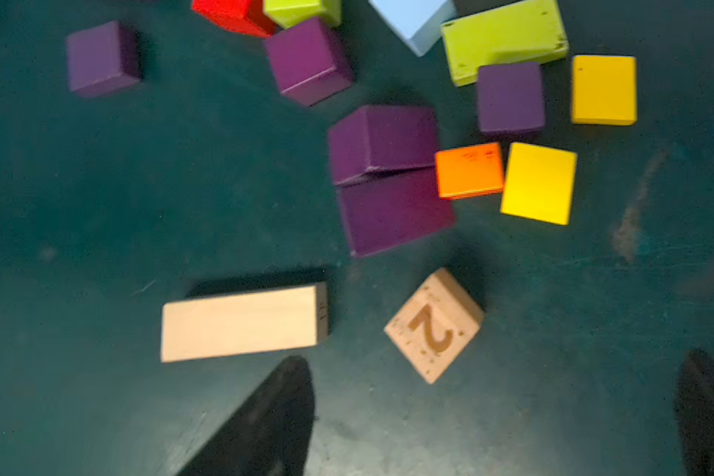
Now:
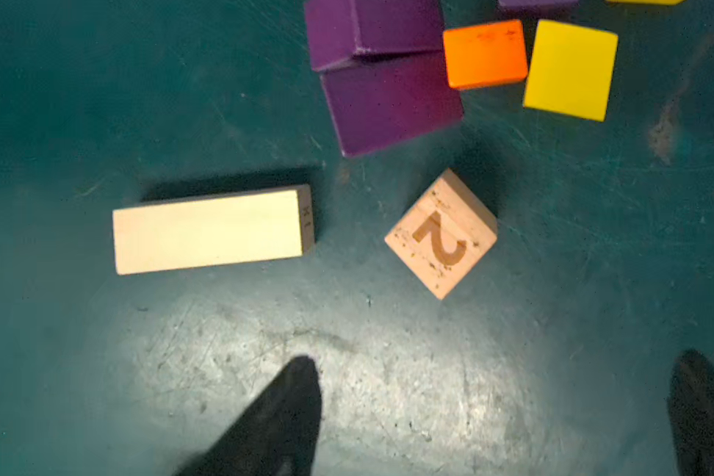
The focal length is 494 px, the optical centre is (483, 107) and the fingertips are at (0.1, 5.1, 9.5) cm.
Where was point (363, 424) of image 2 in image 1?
out of view
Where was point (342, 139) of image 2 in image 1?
[353, 242]
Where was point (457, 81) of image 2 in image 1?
[447, 193]
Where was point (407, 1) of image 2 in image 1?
[409, 128]
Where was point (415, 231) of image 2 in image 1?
[410, 321]
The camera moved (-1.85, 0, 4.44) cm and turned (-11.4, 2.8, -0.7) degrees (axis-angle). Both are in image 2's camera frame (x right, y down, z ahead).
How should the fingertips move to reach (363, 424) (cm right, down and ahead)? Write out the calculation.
In image 1: out of view, so can't triangulate
Estimated depth ≈ 20.6 cm
Right of the camera ≈ -5.0 cm
Down from the camera ≈ 12.4 cm
Offset = (right, down, depth) - fingertips = (-5.0, 12.4, 20.6) - (0.1, 5.1, 9.5) = (-5.1, 7.3, 11.1) cm
Would closing now pinch that exact spot? no
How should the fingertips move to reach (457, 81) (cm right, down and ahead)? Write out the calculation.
In image 1: (447, 193)
Lens distortion: small
Without the rotation = (447, 193) rotated by (11.4, -2.8, 0.7) degrees = (423, 93)
Disparity in x = 423 - 457 = -34 px
Pixels from centre = 423 - 483 = -60 px
Depth = (focal length * move right - pixels from centre * move ahead) / disparity = (494 * (-1.85) - (-60) * 4.44) / (-34) = (-913.9 - (-266.4)) / (-34) = -647.5 / (-34) = 19.0 cm
Right of the camera = (x - centre x) * depth / focal length = (457 - 483) * 19.0 / 494 = -1.0 cm
Down from the camera = (y - centre y) * depth / focal length = (81 - 107) * 19.0 / 494 = -1.0 cm
Offset = (right, down, depth) - fingertips = (-1.0, -1.0, 19.0) - (0.1, 5.1, 9.5) = (-1.1, -6.1, 9.5) cm
Would closing now pinch that exact spot? no
